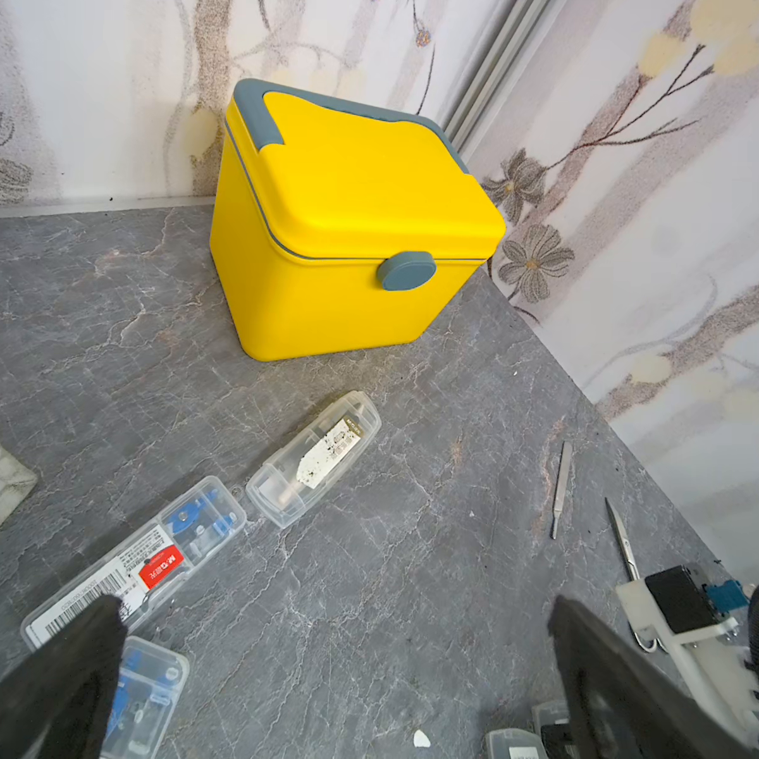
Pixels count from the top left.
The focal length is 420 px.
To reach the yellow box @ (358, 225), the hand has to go right.
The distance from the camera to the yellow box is 27.4 cm.
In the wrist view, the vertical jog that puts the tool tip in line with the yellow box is 4.5 cm up.
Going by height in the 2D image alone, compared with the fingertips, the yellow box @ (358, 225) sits higher.
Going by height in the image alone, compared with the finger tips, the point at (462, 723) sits lower.
